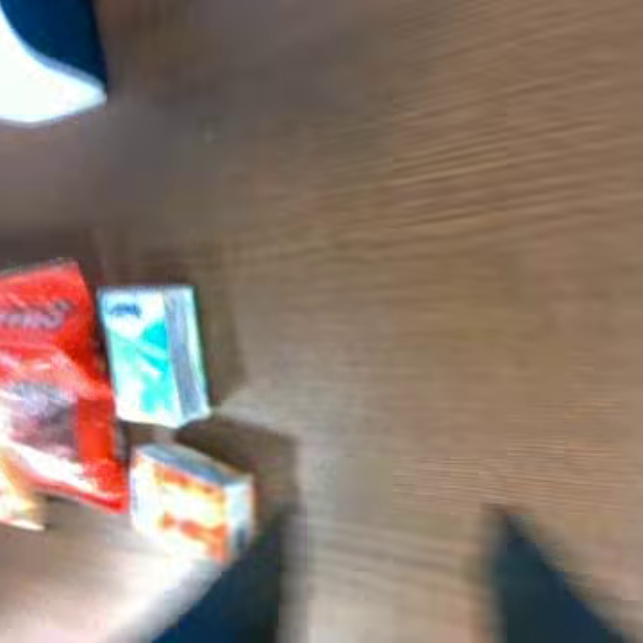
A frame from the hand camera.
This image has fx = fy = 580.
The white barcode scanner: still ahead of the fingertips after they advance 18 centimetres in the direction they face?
Yes
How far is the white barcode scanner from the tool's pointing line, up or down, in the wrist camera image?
Up: 7.2 centimetres
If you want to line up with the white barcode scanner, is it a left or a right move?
Left
